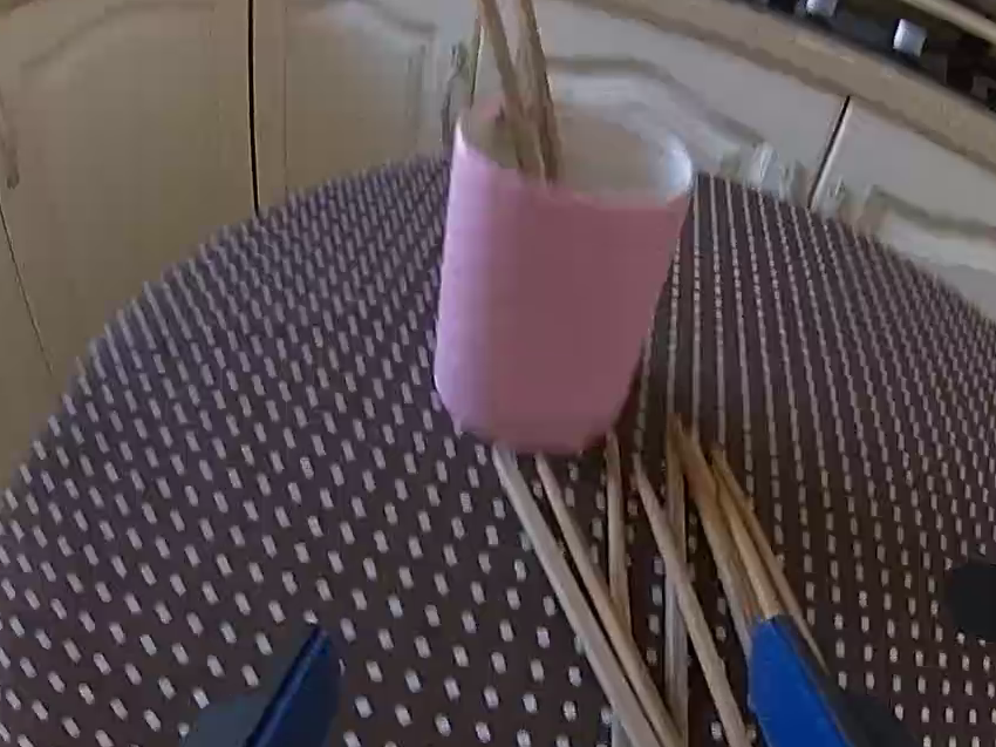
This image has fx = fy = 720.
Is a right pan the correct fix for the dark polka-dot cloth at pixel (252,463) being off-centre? No.
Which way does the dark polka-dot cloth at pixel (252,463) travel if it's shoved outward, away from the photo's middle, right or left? Left.
